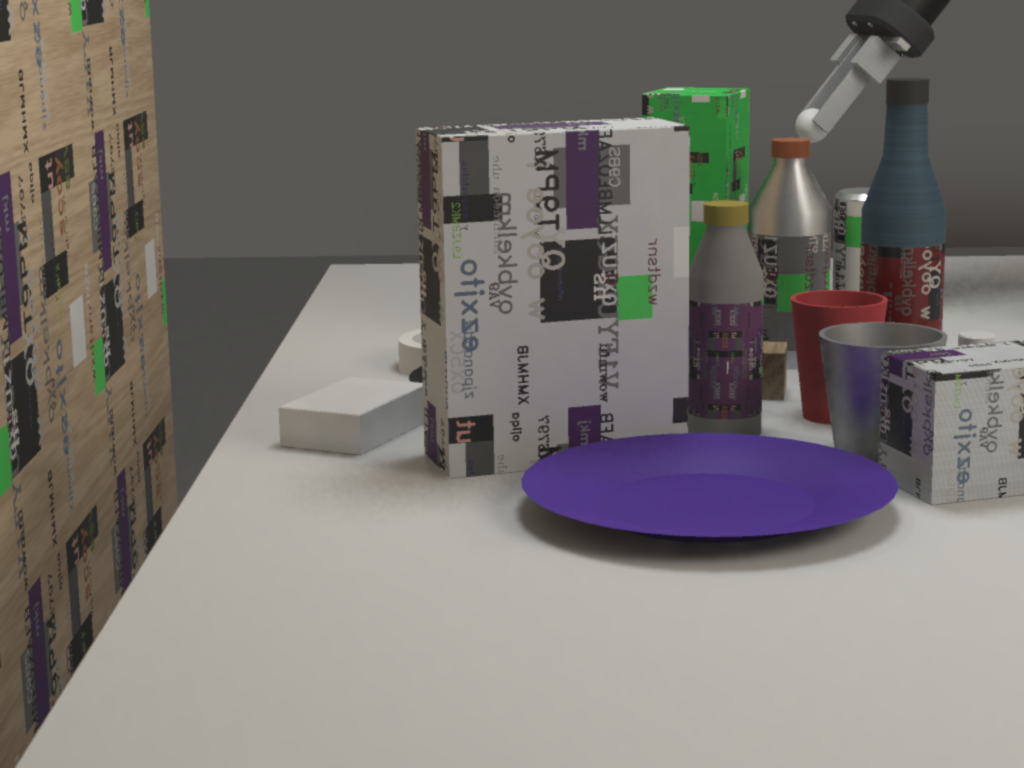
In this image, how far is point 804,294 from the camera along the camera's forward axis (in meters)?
1.355

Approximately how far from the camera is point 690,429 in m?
1.307

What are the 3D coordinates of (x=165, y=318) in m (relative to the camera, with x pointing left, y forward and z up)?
(0.369, 2.042, 0.070)

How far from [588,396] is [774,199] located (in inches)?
13.11

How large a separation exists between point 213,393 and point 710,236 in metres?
2.950

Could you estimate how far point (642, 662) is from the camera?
901mm

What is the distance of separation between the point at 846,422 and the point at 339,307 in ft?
2.229

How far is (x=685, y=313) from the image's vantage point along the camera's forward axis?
123.5 cm

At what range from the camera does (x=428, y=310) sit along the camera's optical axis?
122.9 cm

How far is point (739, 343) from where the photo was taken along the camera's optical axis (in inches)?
50.30

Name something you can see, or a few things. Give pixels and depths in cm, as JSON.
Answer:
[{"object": "box", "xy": [351, 415], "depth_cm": 126.6}]

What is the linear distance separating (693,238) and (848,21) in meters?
0.293

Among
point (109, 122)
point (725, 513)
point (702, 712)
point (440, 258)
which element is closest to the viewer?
point (702, 712)

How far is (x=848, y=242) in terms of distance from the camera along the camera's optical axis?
59.10 inches

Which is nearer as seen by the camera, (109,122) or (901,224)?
(901,224)

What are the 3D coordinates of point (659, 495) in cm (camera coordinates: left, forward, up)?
(-8.9, 115.5, -6.7)

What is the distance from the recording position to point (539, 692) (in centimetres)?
86.7

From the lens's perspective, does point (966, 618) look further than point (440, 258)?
No
